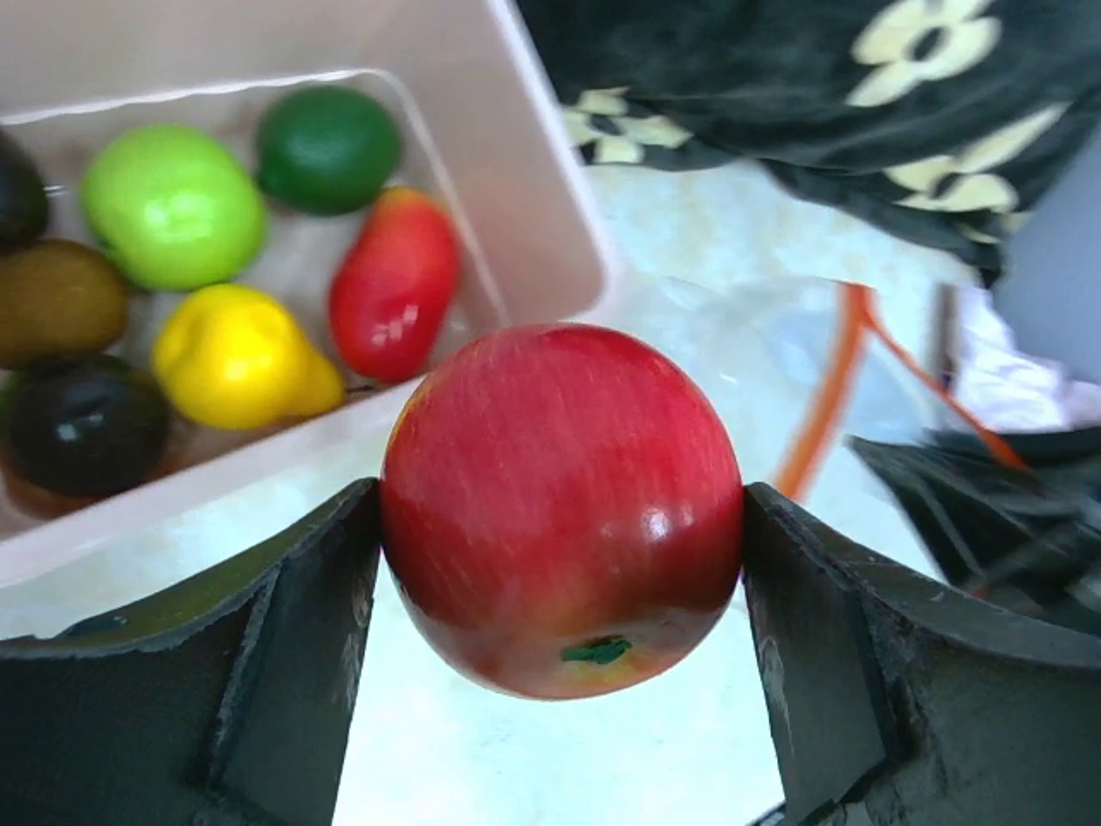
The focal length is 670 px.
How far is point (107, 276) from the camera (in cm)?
31.0
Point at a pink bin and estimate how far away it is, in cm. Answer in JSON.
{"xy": [551, 171], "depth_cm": 32.3}
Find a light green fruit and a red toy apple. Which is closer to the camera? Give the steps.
Light green fruit: at (172, 203), depth ≈ 30.5 cm
Red toy apple: at (559, 508), depth ≈ 10.8 cm
Depths: 10.8 < 30.5
Answer: red toy apple
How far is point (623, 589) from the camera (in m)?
0.109
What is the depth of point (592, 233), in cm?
31.8
